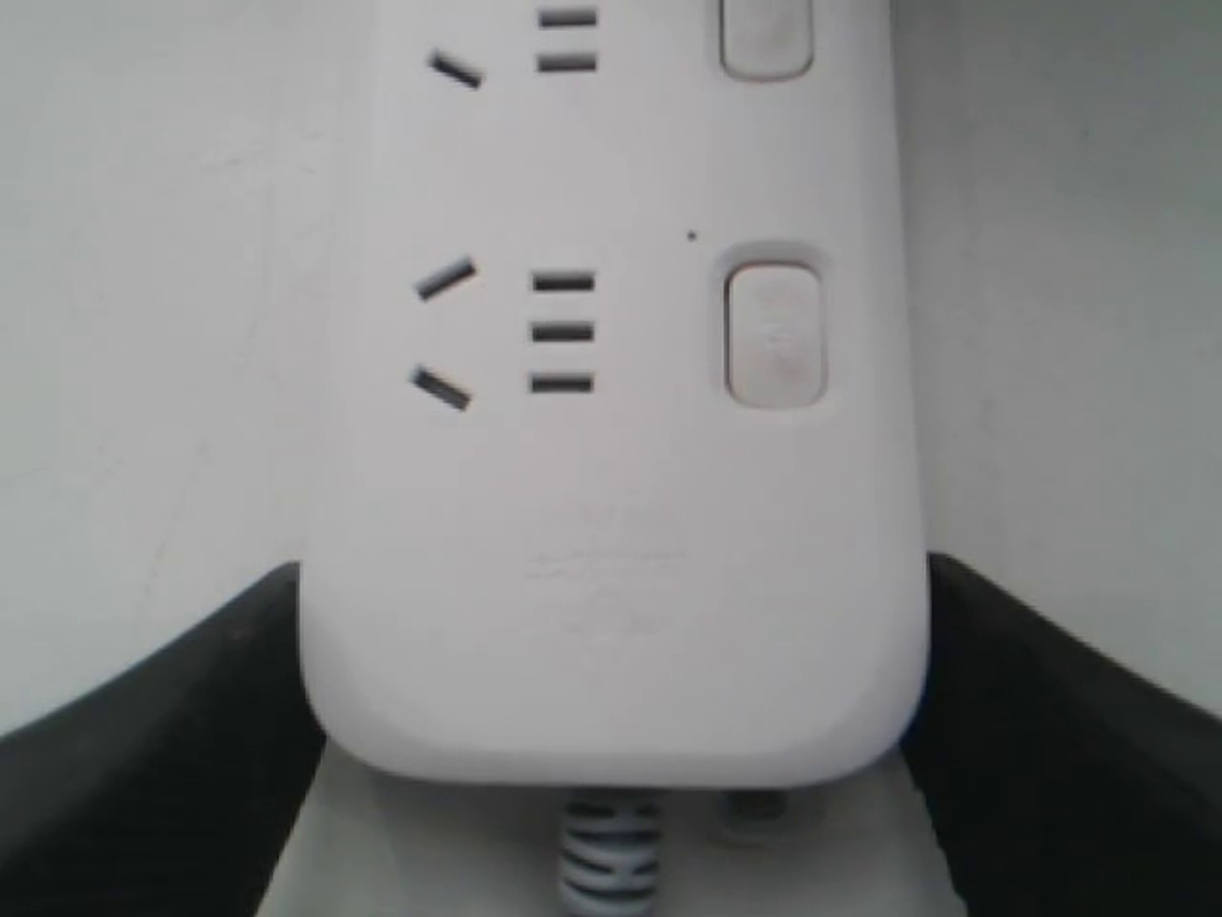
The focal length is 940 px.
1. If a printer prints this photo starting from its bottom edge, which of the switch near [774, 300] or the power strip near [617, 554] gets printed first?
the power strip
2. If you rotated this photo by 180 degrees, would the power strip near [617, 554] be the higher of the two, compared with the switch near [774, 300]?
yes
